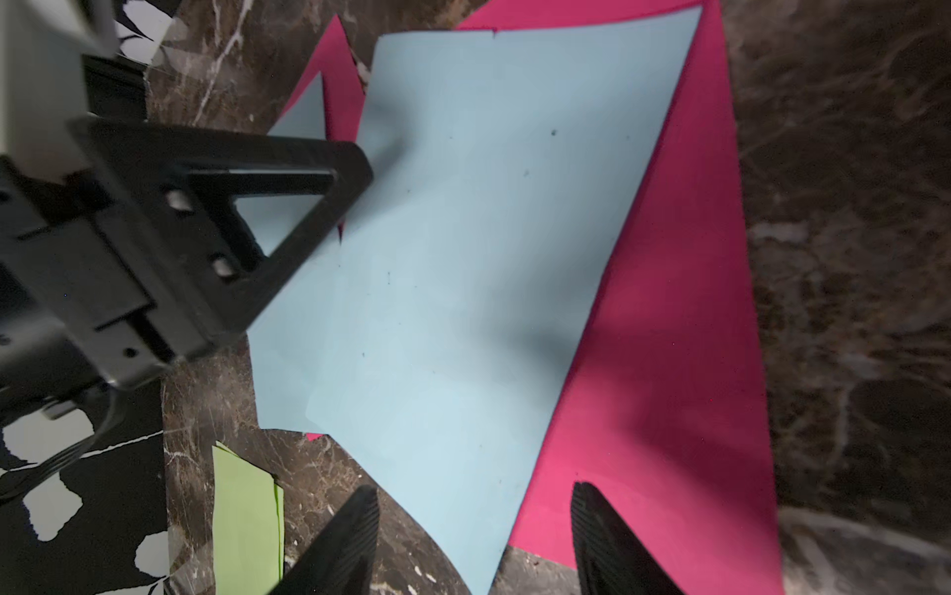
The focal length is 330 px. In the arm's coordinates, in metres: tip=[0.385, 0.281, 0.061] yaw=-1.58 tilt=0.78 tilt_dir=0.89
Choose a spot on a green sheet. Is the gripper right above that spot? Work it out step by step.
Green sheet: pixel (249, 497)
Spot straight below the gripper: (539, 446)
Gap right in the image ≈ -0.281 m
Gap up in the image ≈ -0.114 m
Image right, in the arm's axes = (cos(yaw), sin(yaw)) = (cos(-1.58), sin(-1.58)) = (-0.009, -1.000)
Image up, in the arm's axes = (-sin(yaw), cos(yaw)) = (1.000, -0.009)
Move = gap right × image right + gap up × image up = -0.281 × (-0.009, -1.000) + (-0.114) × (1.000, -0.009) = (-0.111, 0.282) m
Goal = tip + move = (0.385, 0.281) + (-0.111, 0.282) = (0.274, 0.563) m
Distance to move = √((-0.111)² + 0.282²) = 0.303 m
Lined up (within 0.02 m)? 0.303 ≥ 0.02, so no
